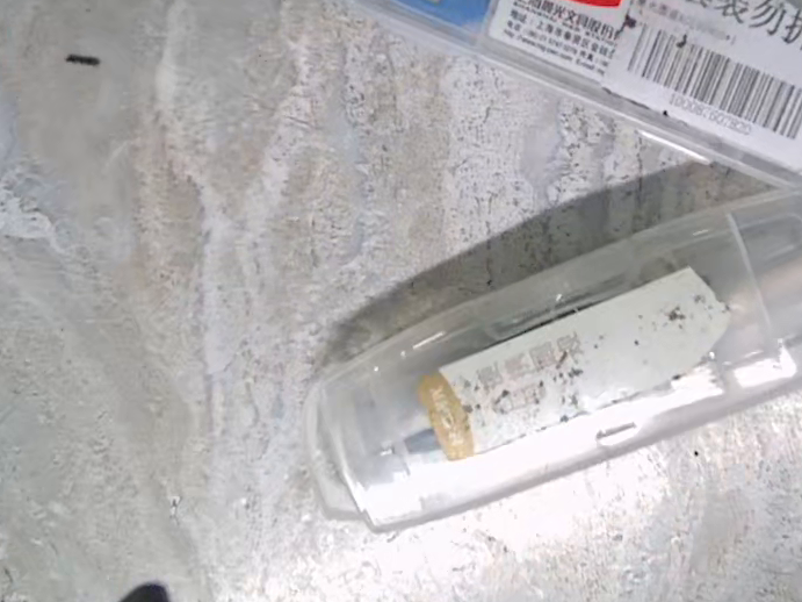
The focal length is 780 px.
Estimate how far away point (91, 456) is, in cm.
20.9
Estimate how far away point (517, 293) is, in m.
0.179
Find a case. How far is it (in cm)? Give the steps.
Position in the image: (708, 313)
Endpoints: (549, 271), (616, 453)
Apparent size = √((616 - 549)² + (453 - 271)²) = 194 px
Physical size ≈ 4.3 cm
Depth = focal length × physical size / apparent size = 780 × 4.3 / 194 = 17.3 cm
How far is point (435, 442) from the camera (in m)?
0.183
